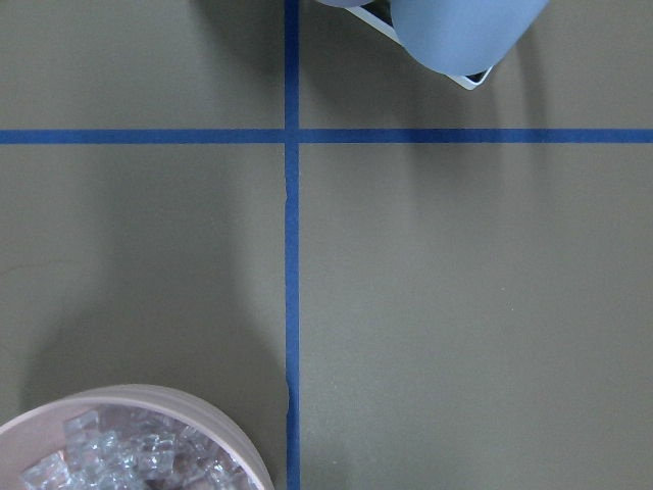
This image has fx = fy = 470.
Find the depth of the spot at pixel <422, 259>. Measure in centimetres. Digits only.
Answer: 35.0
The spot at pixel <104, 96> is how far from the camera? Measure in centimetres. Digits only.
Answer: 33.8
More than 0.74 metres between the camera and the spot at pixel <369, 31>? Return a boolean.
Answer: False
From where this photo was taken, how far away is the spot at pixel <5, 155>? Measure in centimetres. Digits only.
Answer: 34.0
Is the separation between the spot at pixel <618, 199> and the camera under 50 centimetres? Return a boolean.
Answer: True
